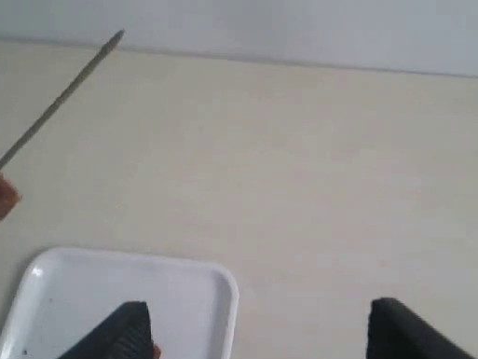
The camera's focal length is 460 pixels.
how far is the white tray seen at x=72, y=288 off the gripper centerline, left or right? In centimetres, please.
Roughly 16.1cm left.

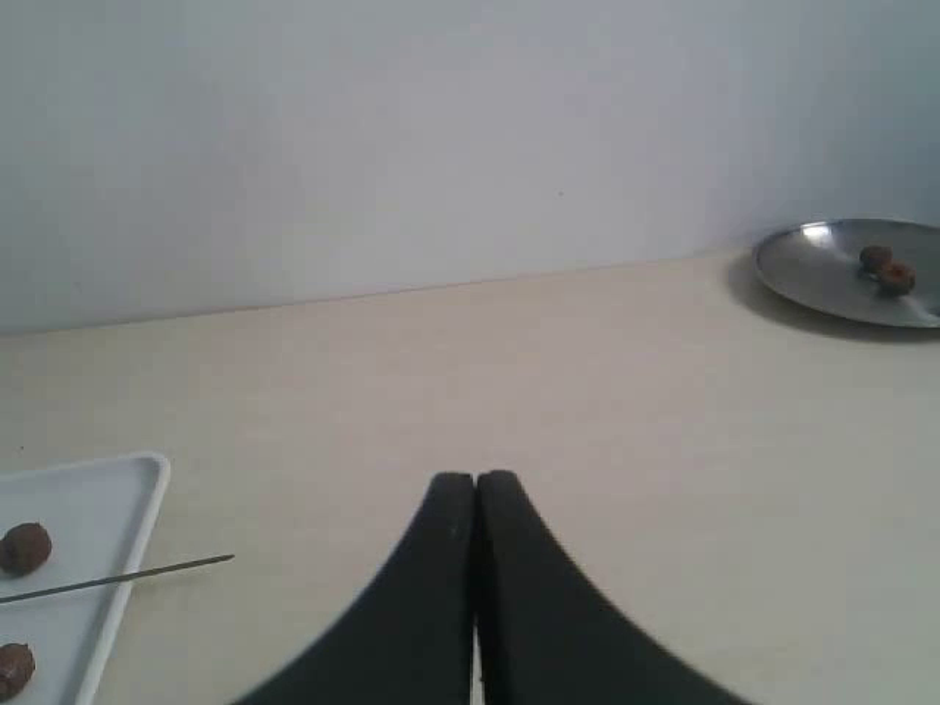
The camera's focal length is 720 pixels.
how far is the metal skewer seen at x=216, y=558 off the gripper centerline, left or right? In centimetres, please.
Roughly 13.9cm left.

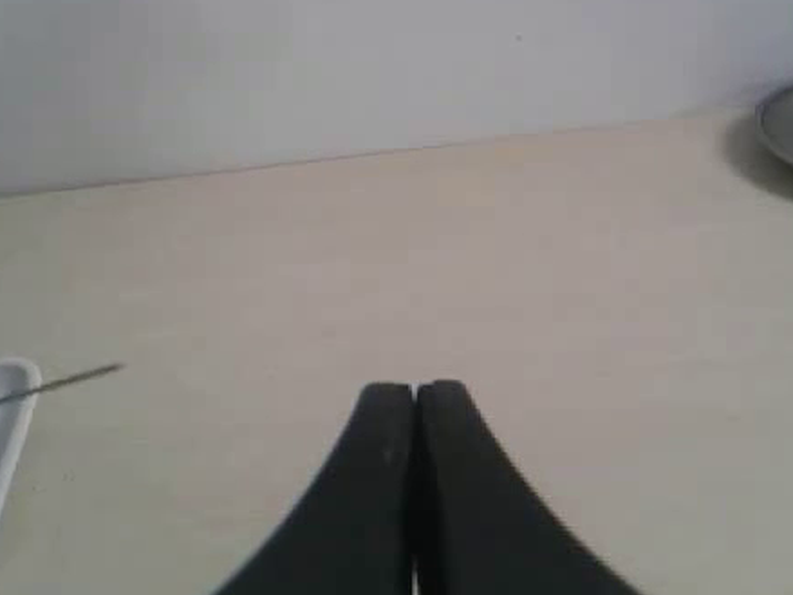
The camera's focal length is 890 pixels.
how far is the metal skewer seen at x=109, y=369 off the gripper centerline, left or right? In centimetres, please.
Roughly 15.9cm left.

